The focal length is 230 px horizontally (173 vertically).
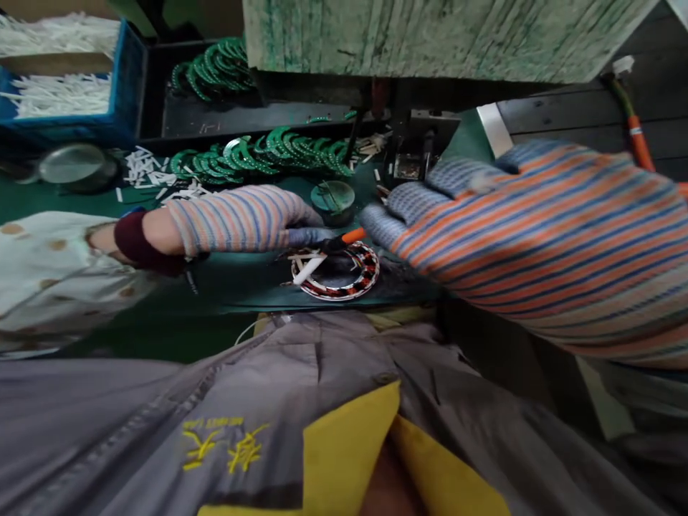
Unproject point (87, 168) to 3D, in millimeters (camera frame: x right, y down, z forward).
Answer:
(-418, -194, 320)

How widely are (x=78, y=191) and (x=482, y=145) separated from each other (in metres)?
0.70

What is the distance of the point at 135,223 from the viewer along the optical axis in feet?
0.42

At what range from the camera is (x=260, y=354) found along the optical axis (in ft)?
0.73

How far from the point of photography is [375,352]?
0.27 m

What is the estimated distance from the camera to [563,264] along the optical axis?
0.294 ft

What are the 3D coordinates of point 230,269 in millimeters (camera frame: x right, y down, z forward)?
(-183, 25, 345)

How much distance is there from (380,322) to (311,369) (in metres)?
0.27

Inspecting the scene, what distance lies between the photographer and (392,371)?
0.23 m

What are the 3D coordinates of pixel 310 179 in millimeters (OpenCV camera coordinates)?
(-62, -189, 409)

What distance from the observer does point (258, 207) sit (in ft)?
0.53

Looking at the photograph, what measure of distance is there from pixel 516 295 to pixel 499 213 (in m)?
0.04

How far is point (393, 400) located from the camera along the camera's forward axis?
17.0 centimetres

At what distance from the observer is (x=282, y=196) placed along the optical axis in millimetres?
177

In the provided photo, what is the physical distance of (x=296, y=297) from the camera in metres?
0.35
